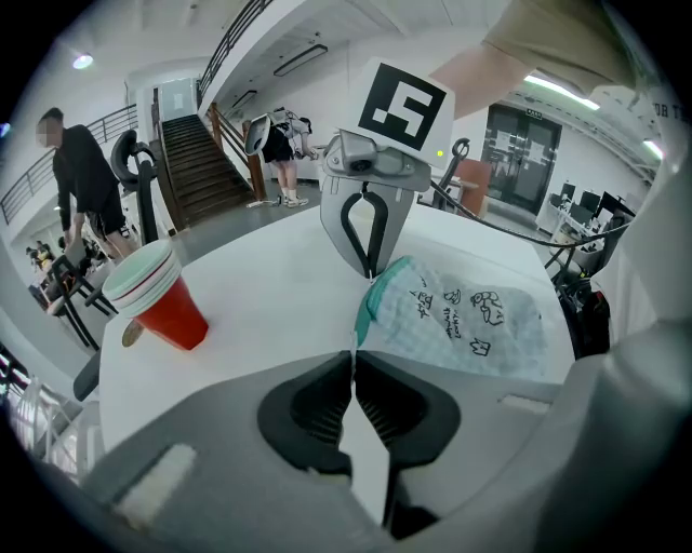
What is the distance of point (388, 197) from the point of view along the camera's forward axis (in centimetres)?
14.9

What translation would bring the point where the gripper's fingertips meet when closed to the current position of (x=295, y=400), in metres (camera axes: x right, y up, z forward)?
(-0.028, 0.004, -0.059)

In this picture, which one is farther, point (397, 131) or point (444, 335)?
point (444, 335)

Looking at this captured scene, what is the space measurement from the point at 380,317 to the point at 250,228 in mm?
1840

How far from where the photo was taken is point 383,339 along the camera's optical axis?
0.14m

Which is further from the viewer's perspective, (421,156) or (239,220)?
(239,220)

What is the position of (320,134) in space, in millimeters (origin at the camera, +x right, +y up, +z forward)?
(-501, 2500, 2414)

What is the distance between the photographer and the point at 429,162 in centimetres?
11.0

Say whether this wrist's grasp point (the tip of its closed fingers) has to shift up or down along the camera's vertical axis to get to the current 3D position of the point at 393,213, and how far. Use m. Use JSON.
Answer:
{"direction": "up", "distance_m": 0.113}

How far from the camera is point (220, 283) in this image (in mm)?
210

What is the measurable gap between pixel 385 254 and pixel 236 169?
3.67 metres

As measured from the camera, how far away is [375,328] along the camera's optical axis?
146 mm

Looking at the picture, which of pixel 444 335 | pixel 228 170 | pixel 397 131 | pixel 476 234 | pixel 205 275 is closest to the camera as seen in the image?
pixel 397 131

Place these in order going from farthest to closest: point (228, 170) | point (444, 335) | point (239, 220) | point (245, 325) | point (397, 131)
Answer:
point (228, 170), point (239, 220), point (245, 325), point (444, 335), point (397, 131)

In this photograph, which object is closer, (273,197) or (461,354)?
(461,354)

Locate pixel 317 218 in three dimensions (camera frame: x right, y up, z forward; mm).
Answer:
(-78, 134, 395)

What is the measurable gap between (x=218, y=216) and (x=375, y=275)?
277.1cm

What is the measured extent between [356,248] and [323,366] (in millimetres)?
118

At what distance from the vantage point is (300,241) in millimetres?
305

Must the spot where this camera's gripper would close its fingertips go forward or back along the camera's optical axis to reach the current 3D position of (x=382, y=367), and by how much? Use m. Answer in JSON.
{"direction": "back", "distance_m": 0.030}

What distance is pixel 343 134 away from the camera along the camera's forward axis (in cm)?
10.4

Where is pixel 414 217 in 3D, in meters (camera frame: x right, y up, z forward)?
(0.179, 0.146, 0.408)

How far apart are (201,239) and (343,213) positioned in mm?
2093

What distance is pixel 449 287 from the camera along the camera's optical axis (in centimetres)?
18.2

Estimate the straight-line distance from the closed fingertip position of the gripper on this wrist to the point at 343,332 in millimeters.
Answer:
49

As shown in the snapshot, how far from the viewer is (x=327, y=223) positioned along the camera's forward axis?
0.509 ft

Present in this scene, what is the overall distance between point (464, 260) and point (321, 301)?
9.86 inches
